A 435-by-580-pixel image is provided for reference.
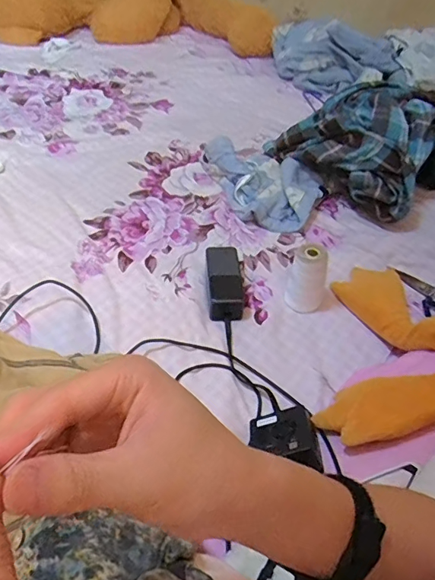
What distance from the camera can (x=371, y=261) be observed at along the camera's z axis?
87.5cm

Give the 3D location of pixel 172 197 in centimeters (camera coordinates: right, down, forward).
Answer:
(-9.4, -19.2, 96.5)

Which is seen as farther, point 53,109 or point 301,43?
point 301,43

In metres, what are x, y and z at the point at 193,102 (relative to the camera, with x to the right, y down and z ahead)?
(-0.065, -0.509, 1.257)

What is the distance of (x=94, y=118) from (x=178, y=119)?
0.683 feet

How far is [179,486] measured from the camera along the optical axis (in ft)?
0.645

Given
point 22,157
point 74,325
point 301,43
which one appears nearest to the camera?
point 74,325

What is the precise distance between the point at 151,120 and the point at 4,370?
85.0cm

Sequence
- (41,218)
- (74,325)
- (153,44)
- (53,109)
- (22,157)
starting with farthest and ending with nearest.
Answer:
(153,44), (53,109), (22,157), (41,218), (74,325)

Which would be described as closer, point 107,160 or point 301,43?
point 107,160

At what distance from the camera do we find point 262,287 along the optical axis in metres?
0.785

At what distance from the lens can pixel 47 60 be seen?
52.98 inches

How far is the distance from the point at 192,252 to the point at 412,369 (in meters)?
0.418

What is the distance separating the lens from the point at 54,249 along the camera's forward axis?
0.825 m

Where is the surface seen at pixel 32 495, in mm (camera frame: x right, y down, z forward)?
(-67, 75, 168)

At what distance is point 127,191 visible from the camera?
96.3 cm

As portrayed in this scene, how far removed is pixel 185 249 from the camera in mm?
849

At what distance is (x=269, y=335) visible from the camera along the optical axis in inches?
28.03

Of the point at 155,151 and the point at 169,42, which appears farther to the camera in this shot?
the point at 169,42

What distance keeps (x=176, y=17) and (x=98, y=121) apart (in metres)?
0.706

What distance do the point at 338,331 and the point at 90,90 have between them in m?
0.949

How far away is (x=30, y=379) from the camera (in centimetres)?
52.2

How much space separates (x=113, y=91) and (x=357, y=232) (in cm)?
77.3
